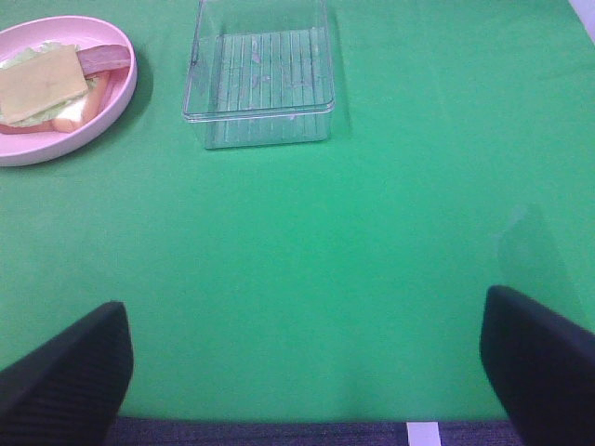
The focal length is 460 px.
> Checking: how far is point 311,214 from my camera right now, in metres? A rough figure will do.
0.39 m.
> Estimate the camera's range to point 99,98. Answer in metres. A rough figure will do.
0.47 m.
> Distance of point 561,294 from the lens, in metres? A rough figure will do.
0.33 m.
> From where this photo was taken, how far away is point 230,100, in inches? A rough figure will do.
19 in.
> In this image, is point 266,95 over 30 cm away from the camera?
Yes.
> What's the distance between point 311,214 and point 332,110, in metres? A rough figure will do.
0.10 m.
